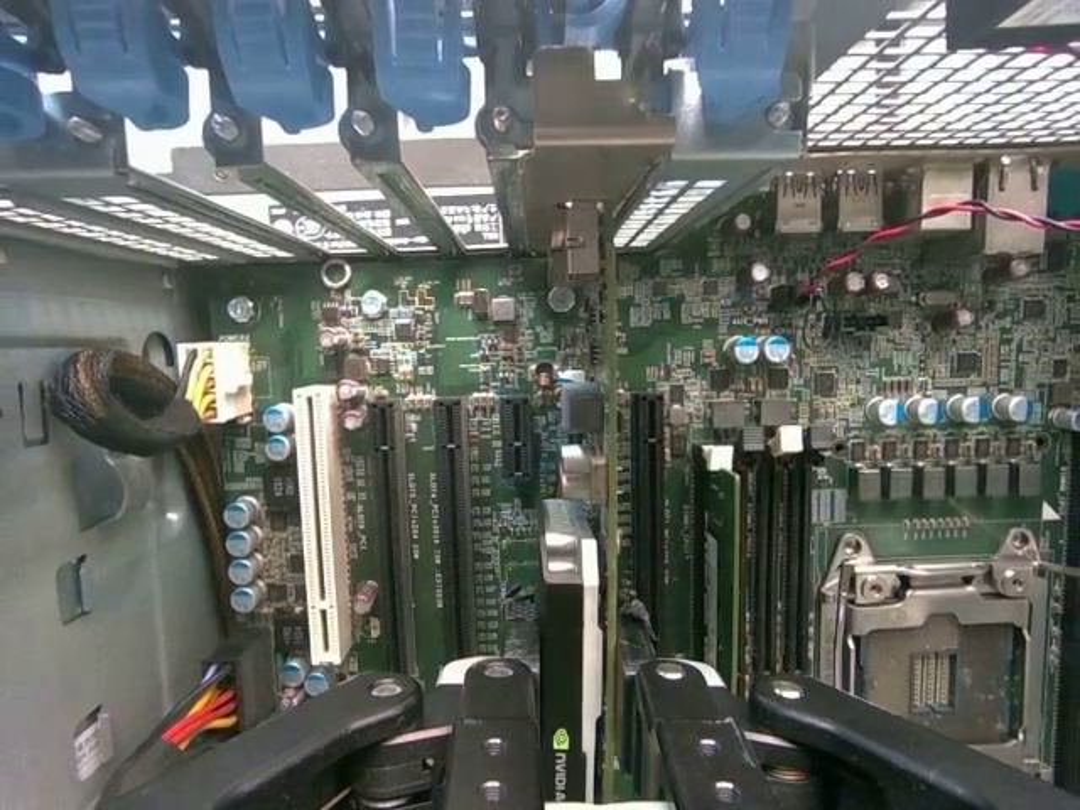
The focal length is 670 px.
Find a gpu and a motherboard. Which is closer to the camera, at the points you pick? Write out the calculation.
Gpu: pixel (571, 623), depth ≈ 12.5 cm
Motherboard: pixel (441, 338), depth ≈ 20.8 cm
Depths: 12.5 < 20.8
Closer: gpu
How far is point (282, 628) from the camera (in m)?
0.214
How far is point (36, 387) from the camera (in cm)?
14.5
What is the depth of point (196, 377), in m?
0.183
